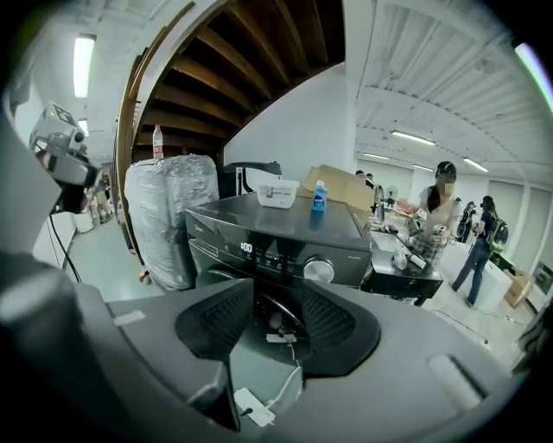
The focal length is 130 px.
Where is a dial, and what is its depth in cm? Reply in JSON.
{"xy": [317, 270], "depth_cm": 24.7}
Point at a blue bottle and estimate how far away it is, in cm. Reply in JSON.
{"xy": [320, 194], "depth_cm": 46.4}
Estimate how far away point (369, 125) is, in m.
2.651
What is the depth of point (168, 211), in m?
0.622
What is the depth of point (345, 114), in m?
1.215
